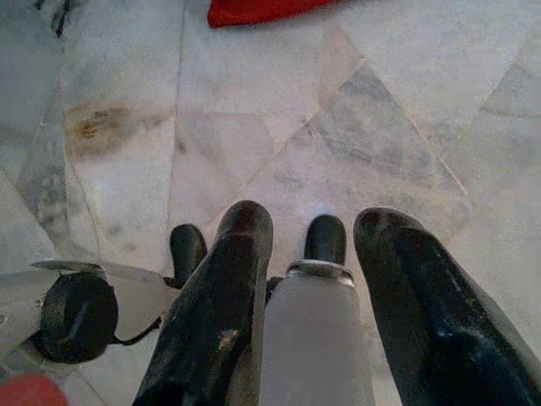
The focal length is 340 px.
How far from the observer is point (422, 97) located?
0.580 meters

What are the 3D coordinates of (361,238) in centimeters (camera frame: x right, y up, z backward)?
(2.6, -1.2, -9.8)

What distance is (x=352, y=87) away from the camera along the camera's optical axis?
1.972 feet

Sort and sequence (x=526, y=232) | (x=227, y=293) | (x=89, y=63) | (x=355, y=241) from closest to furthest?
(x=227, y=293), (x=355, y=241), (x=526, y=232), (x=89, y=63)

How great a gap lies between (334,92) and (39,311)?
0.529 m

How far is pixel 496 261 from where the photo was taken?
56.6 cm

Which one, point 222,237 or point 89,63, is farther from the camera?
point 89,63

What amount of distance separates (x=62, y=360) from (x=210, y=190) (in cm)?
40.0

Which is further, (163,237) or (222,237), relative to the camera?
(163,237)

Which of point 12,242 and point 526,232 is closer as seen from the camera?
point 526,232

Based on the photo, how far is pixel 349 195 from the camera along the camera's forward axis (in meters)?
0.607

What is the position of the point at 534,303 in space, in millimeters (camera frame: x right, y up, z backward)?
(437, -176, -558)

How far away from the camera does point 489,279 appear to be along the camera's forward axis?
0.569 meters

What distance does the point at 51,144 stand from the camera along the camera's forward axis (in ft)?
2.364

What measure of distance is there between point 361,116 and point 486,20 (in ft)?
0.829

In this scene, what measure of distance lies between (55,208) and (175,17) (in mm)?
468

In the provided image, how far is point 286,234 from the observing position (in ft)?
2.066

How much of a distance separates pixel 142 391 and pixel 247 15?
2.161 feet

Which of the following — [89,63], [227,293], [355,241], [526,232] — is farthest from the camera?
[89,63]

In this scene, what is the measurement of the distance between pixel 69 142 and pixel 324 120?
529 millimetres

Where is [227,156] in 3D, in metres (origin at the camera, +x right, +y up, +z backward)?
(-0.081, 0.076, -0.644)

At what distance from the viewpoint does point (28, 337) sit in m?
0.277

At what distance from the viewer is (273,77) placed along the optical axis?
0.625 meters
